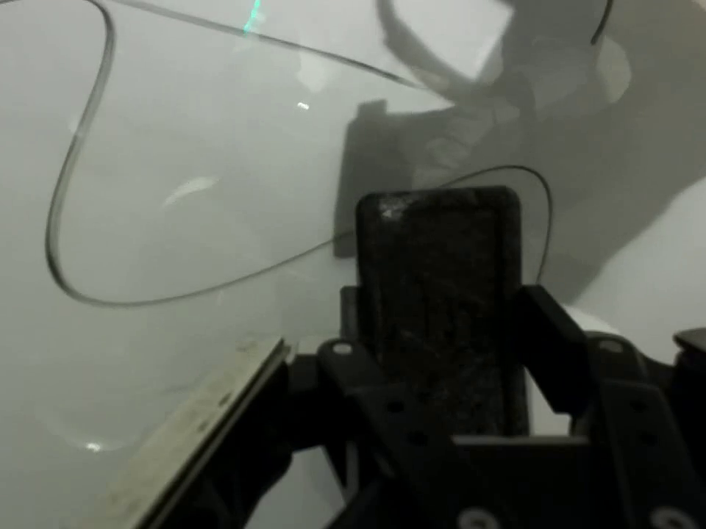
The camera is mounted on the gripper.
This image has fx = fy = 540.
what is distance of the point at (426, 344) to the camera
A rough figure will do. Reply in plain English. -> Roughly 16 centimeters.
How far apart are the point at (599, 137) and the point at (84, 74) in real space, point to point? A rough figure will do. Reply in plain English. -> The distance is about 27 centimeters.
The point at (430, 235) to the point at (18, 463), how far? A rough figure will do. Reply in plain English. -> Roughly 24 centimeters.
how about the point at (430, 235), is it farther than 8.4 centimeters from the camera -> Yep
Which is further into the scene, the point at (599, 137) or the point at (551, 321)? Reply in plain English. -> The point at (599, 137), by depth.
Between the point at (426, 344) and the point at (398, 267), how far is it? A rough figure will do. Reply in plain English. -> About 2 centimeters.
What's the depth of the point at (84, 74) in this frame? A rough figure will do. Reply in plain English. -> It's roughly 24 centimeters from the lens.
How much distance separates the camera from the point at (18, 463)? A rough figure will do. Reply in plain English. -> Close to 26 centimeters.
